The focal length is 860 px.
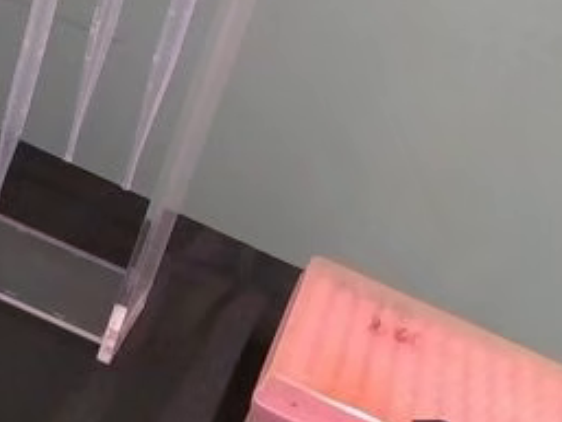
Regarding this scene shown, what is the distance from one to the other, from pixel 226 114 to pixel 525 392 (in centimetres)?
47.2

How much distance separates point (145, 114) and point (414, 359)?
0.403 feet

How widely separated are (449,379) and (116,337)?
0.384 feet

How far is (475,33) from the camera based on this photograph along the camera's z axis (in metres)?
0.66

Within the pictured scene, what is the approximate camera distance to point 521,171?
701 mm

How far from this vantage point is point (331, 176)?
2.436 ft

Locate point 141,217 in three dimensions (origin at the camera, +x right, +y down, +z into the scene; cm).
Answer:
(-6.7, 0.3, 40.5)

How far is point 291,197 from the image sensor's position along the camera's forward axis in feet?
2.51

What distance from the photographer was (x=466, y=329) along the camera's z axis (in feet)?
1.06

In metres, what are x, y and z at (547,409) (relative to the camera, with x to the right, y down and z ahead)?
(0.087, 0.066, 0.301)

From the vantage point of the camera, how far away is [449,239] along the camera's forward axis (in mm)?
739

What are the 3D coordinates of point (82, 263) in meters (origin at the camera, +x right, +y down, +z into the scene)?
(-0.085, 0.023, 0.363)

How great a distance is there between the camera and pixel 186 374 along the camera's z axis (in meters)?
0.33

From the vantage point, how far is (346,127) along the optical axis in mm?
718

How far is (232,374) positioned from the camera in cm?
33.9

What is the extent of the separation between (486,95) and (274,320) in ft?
1.22
